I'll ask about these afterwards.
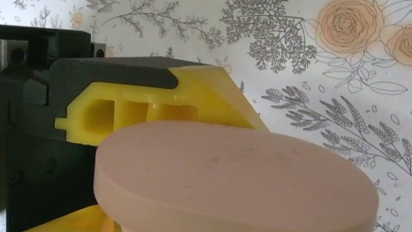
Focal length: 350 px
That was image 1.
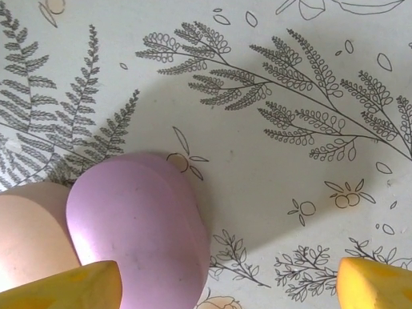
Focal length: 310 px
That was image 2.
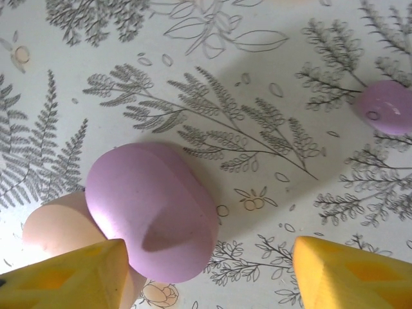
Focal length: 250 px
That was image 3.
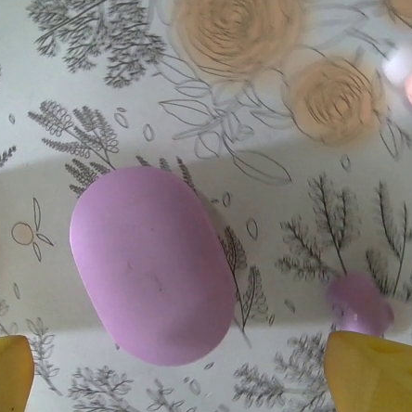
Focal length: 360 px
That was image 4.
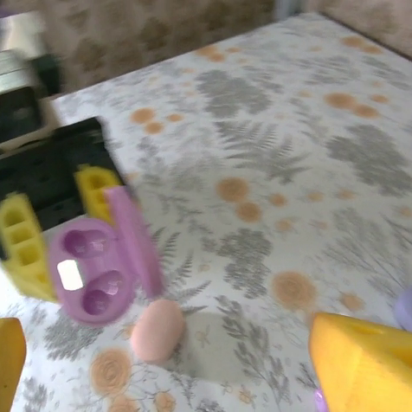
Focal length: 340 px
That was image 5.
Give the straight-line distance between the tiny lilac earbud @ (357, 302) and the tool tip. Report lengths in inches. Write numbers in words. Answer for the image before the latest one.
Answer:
Two inches.
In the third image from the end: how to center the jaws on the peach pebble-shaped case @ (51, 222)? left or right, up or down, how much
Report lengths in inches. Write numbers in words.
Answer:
Left by three inches; up by zero inches.
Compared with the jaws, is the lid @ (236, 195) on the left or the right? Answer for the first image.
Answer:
Right.
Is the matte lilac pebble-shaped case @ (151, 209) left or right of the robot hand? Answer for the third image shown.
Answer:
Left.
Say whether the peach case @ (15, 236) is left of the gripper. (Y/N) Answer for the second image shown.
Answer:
Y.
